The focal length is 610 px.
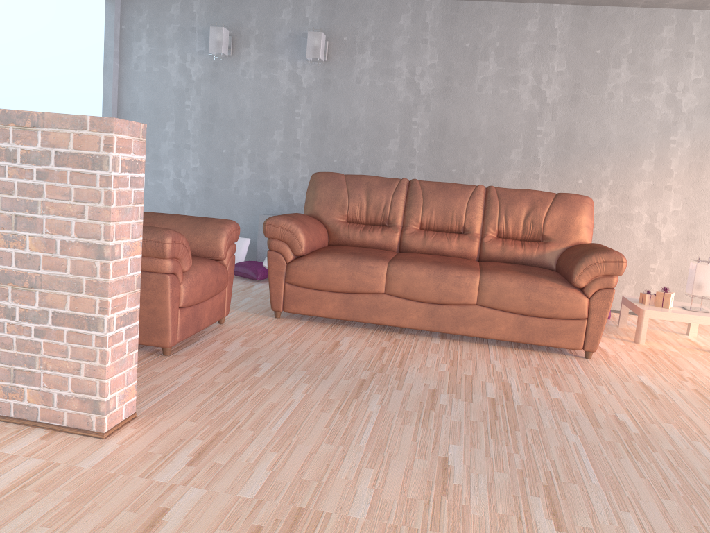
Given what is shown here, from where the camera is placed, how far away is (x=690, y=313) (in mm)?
4116

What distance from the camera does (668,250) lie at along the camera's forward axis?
16.7ft

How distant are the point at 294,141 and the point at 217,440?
3.82m

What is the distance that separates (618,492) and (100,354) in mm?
1761

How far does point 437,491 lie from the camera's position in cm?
192

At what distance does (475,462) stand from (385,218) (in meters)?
2.52

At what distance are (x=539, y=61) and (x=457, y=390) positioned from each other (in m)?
3.33

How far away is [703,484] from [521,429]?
0.64m

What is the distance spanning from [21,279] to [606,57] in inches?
183

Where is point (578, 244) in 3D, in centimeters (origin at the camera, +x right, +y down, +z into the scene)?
(154, -15, 423)

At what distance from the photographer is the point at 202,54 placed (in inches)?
220

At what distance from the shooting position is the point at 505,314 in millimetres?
3670

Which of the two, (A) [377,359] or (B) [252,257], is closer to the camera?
(A) [377,359]

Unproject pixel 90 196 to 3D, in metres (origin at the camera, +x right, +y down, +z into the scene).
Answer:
(-0.84, -0.22, 1.96)

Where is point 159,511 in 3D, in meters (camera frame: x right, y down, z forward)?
(-0.53, 0.66, 1.67)

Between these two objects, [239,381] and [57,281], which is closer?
[57,281]

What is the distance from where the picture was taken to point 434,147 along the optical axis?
5323 millimetres

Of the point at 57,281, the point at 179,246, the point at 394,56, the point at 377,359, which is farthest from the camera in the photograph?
the point at 394,56

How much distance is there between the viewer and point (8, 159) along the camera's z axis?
200 centimetres

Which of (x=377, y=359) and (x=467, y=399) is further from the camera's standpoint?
(x=377, y=359)

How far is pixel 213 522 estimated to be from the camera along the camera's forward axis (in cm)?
164

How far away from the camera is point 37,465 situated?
6.08 ft

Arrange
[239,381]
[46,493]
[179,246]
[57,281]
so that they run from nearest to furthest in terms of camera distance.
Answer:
[46,493] < [57,281] < [239,381] < [179,246]
